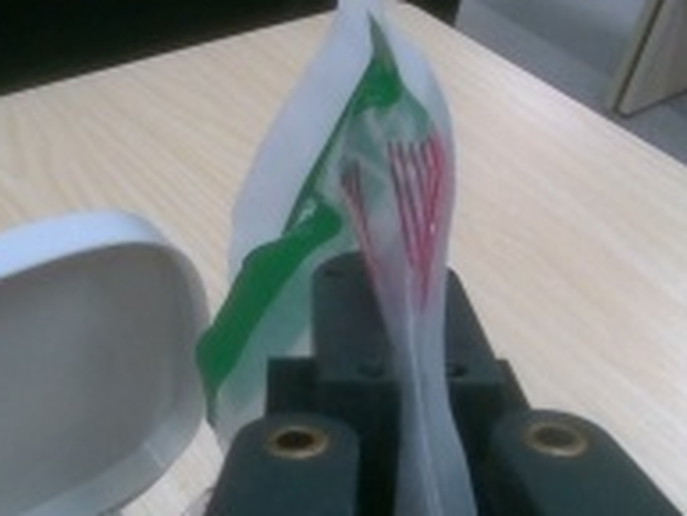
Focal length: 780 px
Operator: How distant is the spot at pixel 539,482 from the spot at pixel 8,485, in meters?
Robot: 0.130 m
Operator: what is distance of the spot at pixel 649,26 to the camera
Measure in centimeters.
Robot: 167.2 cm
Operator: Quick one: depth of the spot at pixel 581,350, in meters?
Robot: 0.378 m
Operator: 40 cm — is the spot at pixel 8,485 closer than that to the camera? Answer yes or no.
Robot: Yes
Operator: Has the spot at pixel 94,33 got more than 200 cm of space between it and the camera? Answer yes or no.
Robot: No
